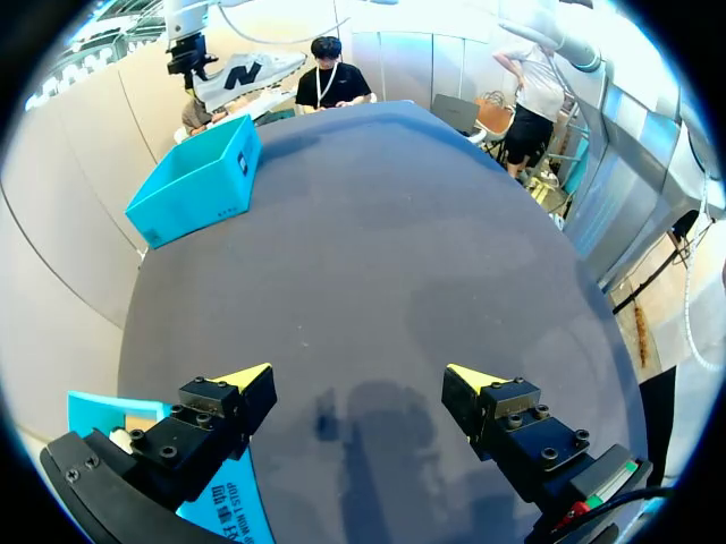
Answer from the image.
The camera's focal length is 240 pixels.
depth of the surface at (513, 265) about 34 cm
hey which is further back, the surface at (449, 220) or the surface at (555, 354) the surface at (449, 220)
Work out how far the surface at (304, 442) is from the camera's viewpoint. about 23 cm
